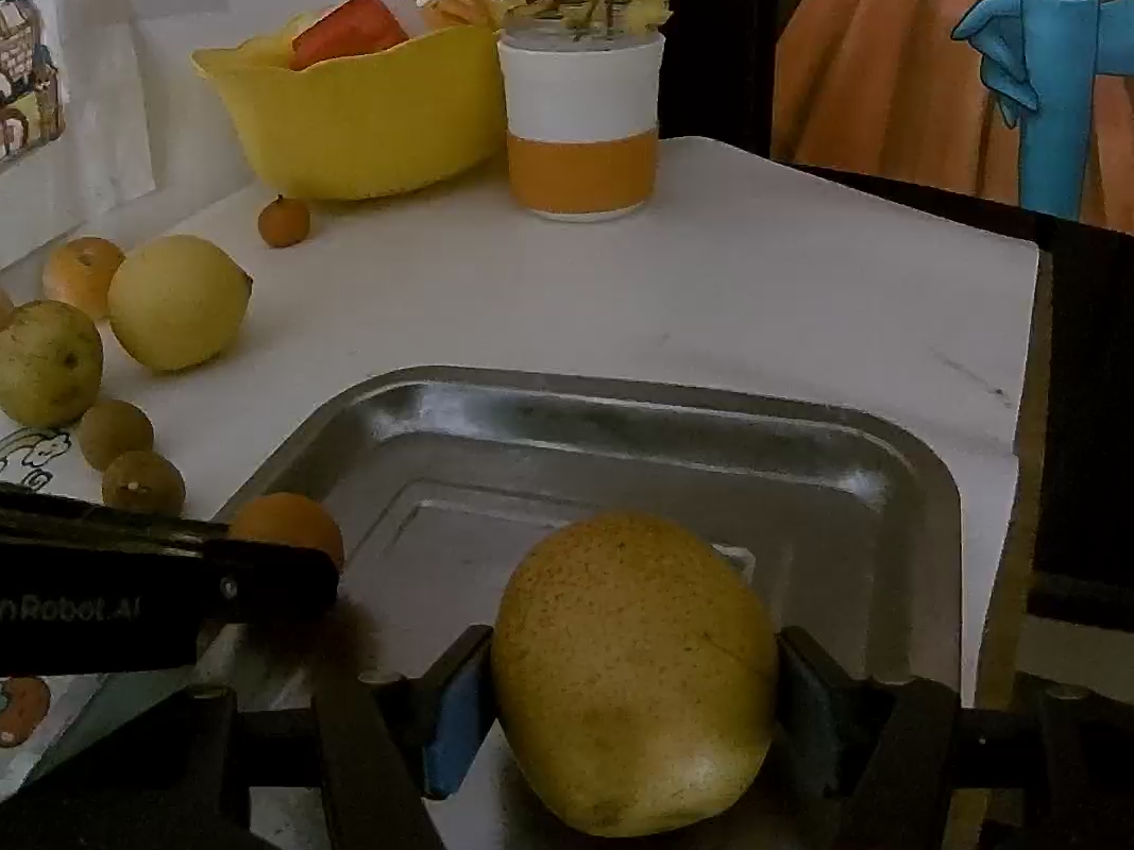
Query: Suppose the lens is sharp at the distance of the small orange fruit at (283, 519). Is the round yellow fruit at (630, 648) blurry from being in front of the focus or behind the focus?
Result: in front of the focus
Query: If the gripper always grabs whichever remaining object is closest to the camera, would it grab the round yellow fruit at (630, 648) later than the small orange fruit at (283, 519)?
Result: no
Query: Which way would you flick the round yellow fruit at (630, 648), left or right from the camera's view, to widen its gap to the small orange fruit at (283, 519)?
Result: right
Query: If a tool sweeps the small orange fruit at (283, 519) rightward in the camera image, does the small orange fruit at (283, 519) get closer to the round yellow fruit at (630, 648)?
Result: yes
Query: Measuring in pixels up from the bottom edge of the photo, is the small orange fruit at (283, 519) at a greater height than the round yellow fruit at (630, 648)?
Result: yes
